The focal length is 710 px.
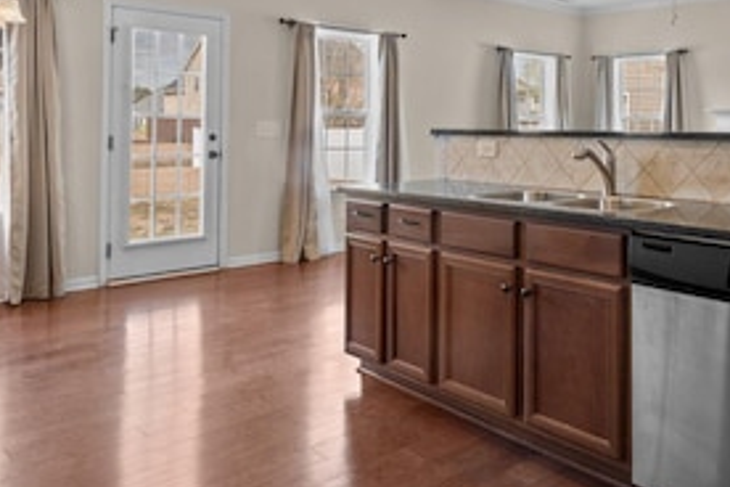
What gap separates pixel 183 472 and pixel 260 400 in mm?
631

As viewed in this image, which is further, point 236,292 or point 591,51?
point 591,51

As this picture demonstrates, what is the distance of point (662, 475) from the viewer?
7.16 feet

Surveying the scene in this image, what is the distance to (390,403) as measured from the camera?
3.26 metres

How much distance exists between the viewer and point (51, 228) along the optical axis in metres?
5.31

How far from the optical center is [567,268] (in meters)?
2.40

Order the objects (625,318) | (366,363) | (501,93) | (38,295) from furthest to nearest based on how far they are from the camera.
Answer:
(501,93), (38,295), (366,363), (625,318)

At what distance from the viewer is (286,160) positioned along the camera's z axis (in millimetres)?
6379

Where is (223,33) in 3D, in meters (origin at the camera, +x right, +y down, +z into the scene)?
(-1.10, -1.73, 5.91)

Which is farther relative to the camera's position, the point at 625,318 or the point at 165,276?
the point at 165,276

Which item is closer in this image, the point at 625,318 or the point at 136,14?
the point at 625,318

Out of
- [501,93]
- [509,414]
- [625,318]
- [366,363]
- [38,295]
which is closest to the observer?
[625,318]

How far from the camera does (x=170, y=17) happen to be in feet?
18.6

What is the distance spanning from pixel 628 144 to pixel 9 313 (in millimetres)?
4003

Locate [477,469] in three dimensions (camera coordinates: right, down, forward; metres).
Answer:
(0.42, 0.78, 2.65)

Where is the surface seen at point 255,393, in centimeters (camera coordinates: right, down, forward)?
(-44, 63, 348)

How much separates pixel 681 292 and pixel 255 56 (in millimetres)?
4786

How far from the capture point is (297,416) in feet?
10.5

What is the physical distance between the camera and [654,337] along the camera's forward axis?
2.13 meters

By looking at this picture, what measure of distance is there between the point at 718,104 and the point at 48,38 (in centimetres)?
657

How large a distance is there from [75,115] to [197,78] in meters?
0.92

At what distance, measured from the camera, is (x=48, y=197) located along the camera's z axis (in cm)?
526

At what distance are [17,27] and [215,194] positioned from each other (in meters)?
1.82
